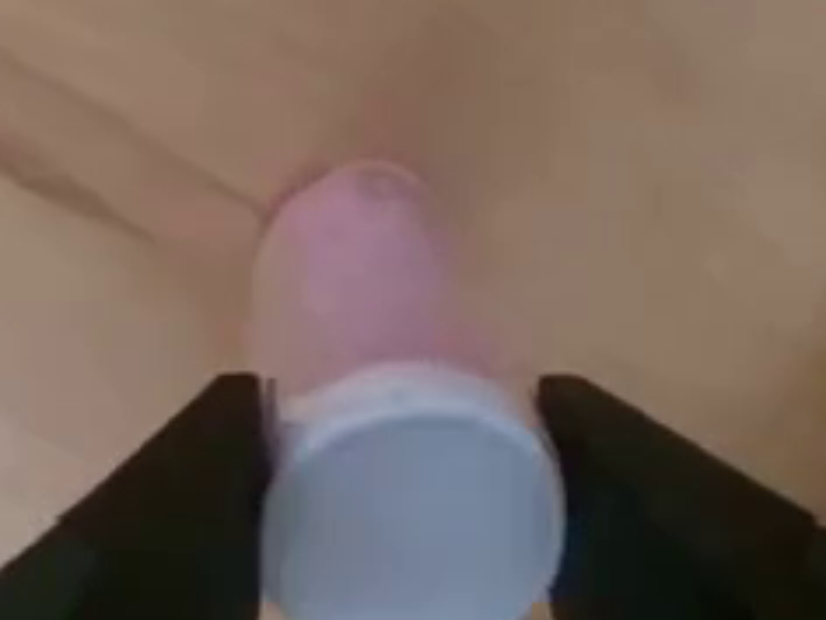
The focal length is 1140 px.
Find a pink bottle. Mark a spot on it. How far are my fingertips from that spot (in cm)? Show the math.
Where the fingertips would meet: at (412, 419), depth ≈ 10.9 cm
Pink bottle: at (414, 516), depth ≈ 9.3 cm
Forward = object depth − fingertip depth = 9.3 − 10.9 = -1.6 cm
Right of the fingertips ≈ -0.1 cm
Down from the fingertips ≈ 0.5 cm
Total distance = √(forward² + right² + down²) = √((-1.6)² + (-0.1)² + 0.5²) = 1.7 cm
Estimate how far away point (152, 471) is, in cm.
8.3
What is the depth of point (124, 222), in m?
0.151
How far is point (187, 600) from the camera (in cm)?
6.6
